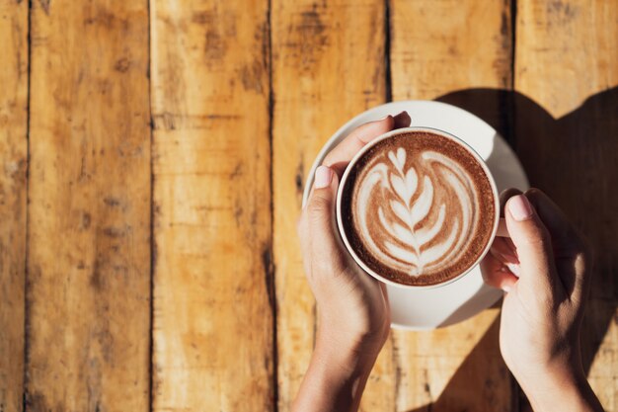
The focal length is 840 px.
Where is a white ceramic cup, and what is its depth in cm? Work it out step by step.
Position in the image: (466, 148)
Edge pixels: (338, 202), (498, 206)
Size in pixels = sqrt((498 - 338)**2 + (206 - 202)**2) = 160 px
True size ~ 9.5 cm
Distance = focal length * true size / size in pixels = 840 * 9.5 / 160 = 49.9 cm
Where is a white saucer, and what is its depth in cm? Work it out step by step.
Position in the image: (504, 178)
Edge pixels: (439, 103), (443, 324)
Size in pixels = sqrt((443 - 439)**2 + (324 - 103)**2) = 221 px
True size ~ 15.2 cm
Distance = focal length * true size / size in pixels = 840 * 15.2 / 221 = 57.8 cm
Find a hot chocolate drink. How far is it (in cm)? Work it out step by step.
Position in the image: (417, 207)
Edge pixels: (344, 186), (492, 233)
Size in pixels = sqrt((492 - 344)**2 + (233 - 186)**2) = 155 px
True size ~ 9.5 cm
Distance = focal length * true size / size in pixels = 840 * 9.5 / 155 = 51.5 cm
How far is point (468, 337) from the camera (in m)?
0.605
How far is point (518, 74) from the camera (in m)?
0.610
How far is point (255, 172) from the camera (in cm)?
61.4
